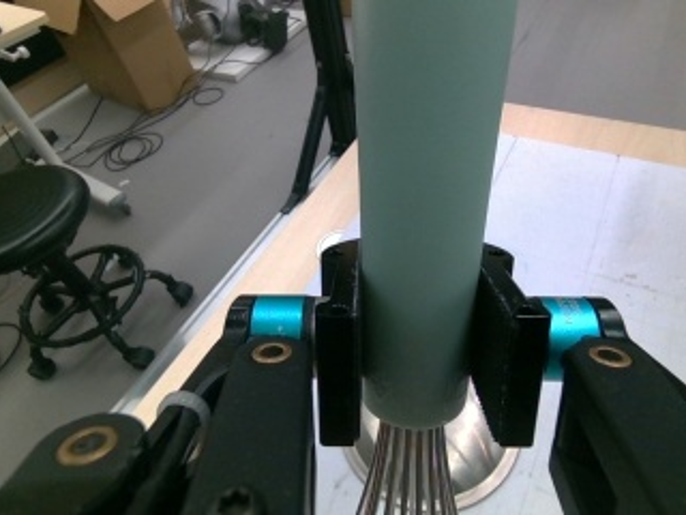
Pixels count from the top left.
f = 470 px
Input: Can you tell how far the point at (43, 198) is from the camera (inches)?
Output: ~40.0in
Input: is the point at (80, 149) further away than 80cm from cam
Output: Yes
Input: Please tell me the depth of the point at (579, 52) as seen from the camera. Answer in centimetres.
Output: ~190.6cm
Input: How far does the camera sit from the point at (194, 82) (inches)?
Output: ~84.6in
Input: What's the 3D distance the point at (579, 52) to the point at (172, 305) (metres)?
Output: ~1.877m
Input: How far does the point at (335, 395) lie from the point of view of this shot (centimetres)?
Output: ~8.0cm
